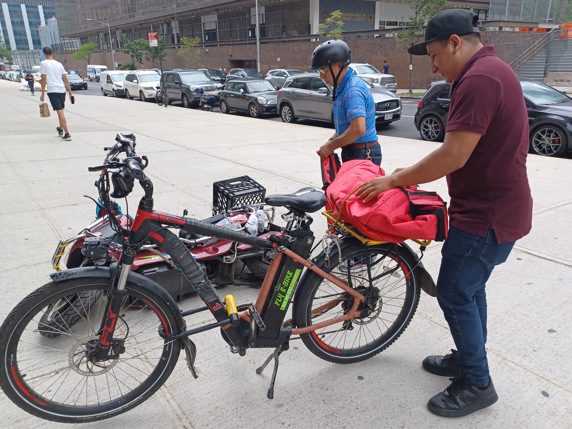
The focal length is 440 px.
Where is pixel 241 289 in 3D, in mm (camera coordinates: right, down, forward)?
(-372, 630, 3667)

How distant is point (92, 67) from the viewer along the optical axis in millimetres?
56210

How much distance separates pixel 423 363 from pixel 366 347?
0.36m

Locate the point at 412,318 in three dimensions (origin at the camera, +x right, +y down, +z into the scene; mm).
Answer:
(928, 758, 3184)

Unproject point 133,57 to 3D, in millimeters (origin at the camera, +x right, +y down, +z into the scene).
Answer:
(-19772, -20365, 56880)

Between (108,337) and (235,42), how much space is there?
1946 inches

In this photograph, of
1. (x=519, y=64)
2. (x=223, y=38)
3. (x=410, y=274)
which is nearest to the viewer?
(x=410, y=274)

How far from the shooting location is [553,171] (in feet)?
23.6

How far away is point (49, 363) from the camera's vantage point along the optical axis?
2.72 meters

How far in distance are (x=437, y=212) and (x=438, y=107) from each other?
885 cm

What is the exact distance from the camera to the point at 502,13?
30.2m

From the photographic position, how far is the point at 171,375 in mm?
2683

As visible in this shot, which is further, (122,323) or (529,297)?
(529,297)

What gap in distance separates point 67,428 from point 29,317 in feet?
2.25

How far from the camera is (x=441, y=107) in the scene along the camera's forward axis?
33.3ft

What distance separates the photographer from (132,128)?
1247cm

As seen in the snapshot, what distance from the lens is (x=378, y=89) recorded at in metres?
13.6

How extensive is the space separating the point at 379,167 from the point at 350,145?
115 cm

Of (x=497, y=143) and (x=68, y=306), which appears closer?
(x=497, y=143)

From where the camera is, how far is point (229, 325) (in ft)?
7.82

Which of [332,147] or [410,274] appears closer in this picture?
[410,274]

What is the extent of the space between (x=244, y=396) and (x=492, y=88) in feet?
6.64

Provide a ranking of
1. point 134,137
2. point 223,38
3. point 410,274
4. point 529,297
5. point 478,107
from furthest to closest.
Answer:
point 223,38 > point 529,297 > point 410,274 > point 134,137 > point 478,107
